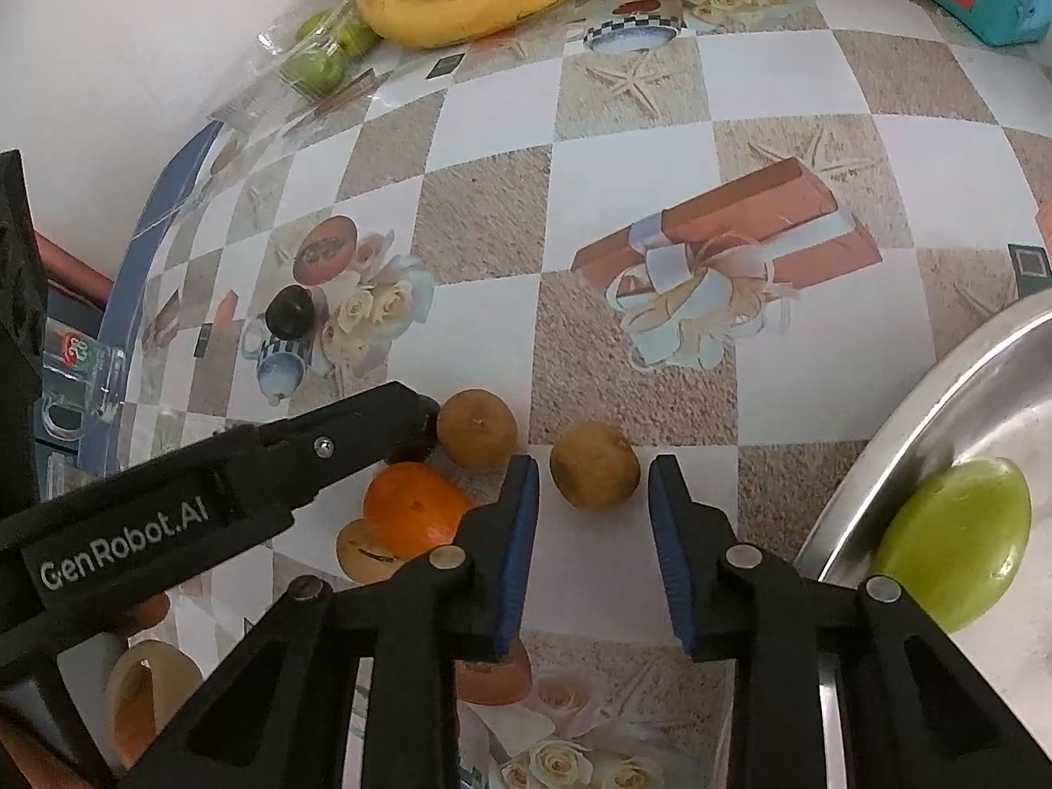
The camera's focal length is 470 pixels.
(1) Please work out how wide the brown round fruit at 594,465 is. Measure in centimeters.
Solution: 2.4 cm
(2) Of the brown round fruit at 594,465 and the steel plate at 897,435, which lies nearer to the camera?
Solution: the steel plate
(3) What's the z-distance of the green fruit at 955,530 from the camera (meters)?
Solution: 0.078 m
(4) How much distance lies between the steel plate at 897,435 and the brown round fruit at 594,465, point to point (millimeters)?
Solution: 77 mm
